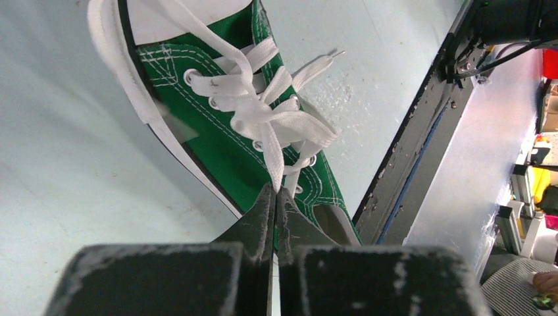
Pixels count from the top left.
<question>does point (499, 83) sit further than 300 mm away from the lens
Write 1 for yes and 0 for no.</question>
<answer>1</answer>
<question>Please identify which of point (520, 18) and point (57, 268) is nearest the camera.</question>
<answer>Point (57, 268).</answer>
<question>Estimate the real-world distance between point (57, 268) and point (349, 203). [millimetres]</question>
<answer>~250 mm.</answer>
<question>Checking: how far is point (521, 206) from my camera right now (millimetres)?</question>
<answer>~744 mm.</answer>
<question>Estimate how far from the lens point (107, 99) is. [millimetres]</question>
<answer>~154 mm.</answer>
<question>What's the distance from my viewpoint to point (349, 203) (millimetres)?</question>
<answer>~307 mm.</answer>
